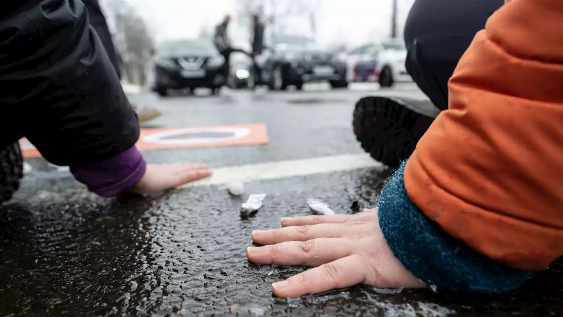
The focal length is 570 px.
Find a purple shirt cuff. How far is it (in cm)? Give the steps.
Pixel: (112, 173)
Opposite edges: (76, 180), (146, 164)
Apparent size = √((146 − 76)² + (180 − 164)²) = 72 px
Real size ≈ 10.4 cm
Depth = focal length × real size ÷ apparent size = 570 × 10.4 ÷ 72 = 82.3 cm
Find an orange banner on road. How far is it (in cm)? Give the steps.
Pixel: (187, 138)
Opposite edges: (21, 148), (266, 133)
Apparent size = √((266 − 21)² + (148 − 133)²) = 245 px
Real size ≈ 62.3 cm
Depth = focal length × real size ÷ apparent size = 570 × 62.3 ÷ 245 = 144.9 cm
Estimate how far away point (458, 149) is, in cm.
55.0
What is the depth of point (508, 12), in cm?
54.3
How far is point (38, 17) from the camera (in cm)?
67.8
